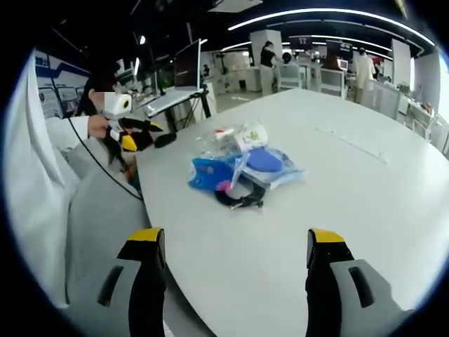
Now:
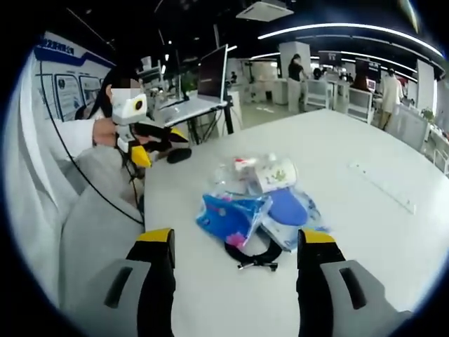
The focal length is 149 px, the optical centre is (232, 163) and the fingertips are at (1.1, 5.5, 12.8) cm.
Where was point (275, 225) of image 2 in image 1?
[255, 172]
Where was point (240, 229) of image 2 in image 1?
[226, 178]
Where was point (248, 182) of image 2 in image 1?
[229, 148]
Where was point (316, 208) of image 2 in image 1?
[289, 159]
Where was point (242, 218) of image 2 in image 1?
[227, 170]
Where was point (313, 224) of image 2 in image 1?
[288, 169]
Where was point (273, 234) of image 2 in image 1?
[254, 177]
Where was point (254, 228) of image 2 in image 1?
[237, 174]
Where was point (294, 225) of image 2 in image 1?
[271, 171]
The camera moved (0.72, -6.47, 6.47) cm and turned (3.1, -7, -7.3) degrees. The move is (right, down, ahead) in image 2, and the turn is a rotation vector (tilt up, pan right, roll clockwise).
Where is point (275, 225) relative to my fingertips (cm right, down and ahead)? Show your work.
Match in image 1: (255, 172)
Lens distortion: too large to triangulate
Depth ≈ 23.3 cm
Right of the camera ≈ 7.4 cm
Down from the camera ≈ 10.7 cm
Offset = (right, down, depth) − fingertips = (7.4, 10.7, 23.3) − (1.1, 5.5, 12.8) = (6.3, 5.2, 10.5) cm
Between the fingers? no
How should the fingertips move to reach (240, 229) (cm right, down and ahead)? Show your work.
Match in image 1: (226, 178)
Lens distortion: too large to triangulate
Depth ≈ 23.2 cm
Right of the camera ≈ 1.4 cm
Down from the camera ≈ 11.1 cm
Offset = (right, down, depth) − fingertips = (1.4, 11.1, 23.2) − (1.1, 5.5, 12.8) = (0.3, 5.6, 10.4) cm
Between the fingers? no
